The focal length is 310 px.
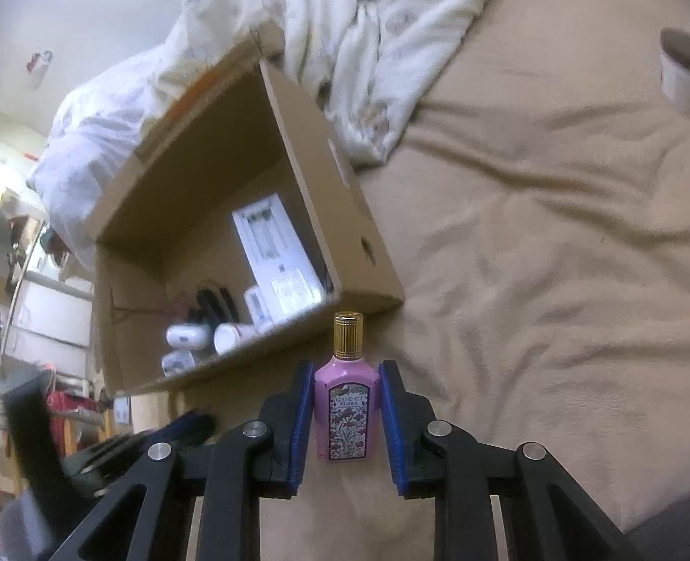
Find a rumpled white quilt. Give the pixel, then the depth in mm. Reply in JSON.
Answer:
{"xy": [380, 40], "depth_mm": 282}

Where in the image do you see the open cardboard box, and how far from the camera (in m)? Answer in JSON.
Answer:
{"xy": [329, 203], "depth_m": 0.161}

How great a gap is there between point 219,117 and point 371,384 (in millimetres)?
224

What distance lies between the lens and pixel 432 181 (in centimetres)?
22.8

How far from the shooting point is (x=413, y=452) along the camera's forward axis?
6.9 centimetres

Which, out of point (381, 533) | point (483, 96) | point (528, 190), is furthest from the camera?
point (483, 96)

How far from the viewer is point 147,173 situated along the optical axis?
0.231 meters

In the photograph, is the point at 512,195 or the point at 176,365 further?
the point at 176,365

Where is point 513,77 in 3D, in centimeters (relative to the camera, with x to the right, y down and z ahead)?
(14.9, -18.3, 20.6)

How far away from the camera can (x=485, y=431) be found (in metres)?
0.146

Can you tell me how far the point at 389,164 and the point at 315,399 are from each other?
216 millimetres

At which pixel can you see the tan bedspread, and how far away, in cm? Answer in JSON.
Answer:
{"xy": [579, 254], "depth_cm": 14.8}

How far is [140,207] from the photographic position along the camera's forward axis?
0.265m

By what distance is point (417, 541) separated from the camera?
0.137 metres

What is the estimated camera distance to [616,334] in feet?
0.397

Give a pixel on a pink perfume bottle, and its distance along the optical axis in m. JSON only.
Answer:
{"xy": [347, 412], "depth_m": 0.105}

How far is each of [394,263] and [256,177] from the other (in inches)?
6.79

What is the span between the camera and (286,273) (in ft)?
0.759

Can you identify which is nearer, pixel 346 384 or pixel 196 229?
pixel 346 384

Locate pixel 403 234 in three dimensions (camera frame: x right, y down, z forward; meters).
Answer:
(0.043, -0.034, 0.226)

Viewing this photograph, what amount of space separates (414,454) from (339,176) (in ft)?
0.570
